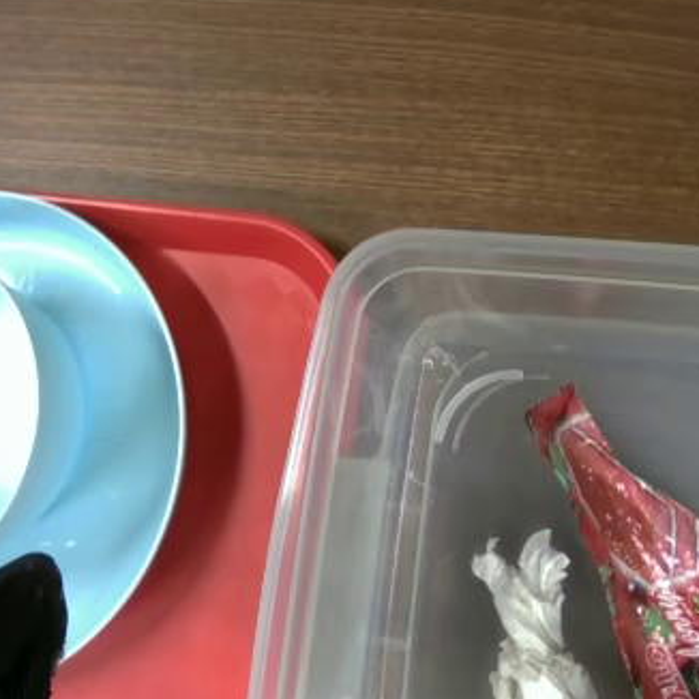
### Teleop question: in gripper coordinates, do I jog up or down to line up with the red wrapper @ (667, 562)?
Down

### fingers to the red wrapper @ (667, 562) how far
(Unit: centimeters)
Approximately 14.9 centimeters

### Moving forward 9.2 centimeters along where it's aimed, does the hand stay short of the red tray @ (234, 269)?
Yes

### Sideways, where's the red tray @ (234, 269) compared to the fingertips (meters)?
0.063 meters left

